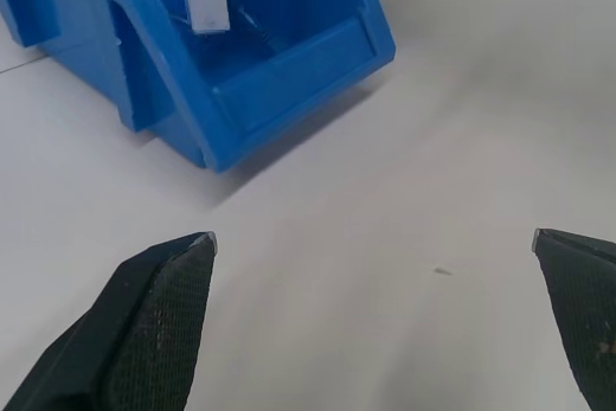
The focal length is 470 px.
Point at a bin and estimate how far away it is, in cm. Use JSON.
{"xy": [278, 59], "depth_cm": 20.2}
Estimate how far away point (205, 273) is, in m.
0.10
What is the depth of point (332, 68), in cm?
22.4
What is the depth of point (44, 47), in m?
0.24
